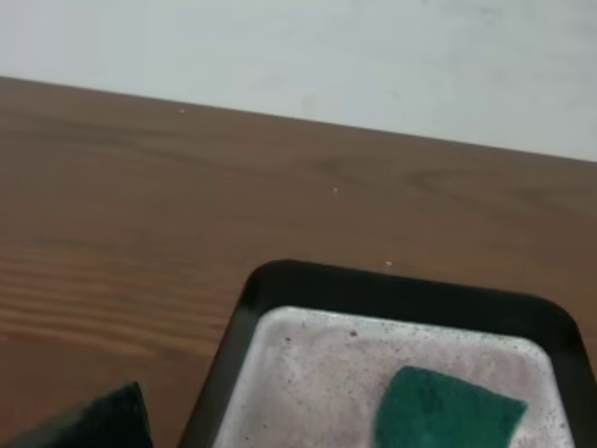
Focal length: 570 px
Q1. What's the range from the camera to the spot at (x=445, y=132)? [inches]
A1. 23.0 inches

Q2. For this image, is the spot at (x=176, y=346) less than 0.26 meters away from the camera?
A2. no

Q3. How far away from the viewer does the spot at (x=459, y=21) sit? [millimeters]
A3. 521 millimeters

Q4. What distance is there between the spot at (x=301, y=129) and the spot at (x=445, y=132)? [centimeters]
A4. 15.0 centimeters

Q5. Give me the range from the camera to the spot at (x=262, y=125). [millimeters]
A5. 579 millimeters

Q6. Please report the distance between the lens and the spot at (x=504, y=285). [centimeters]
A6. 39.3 centimeters

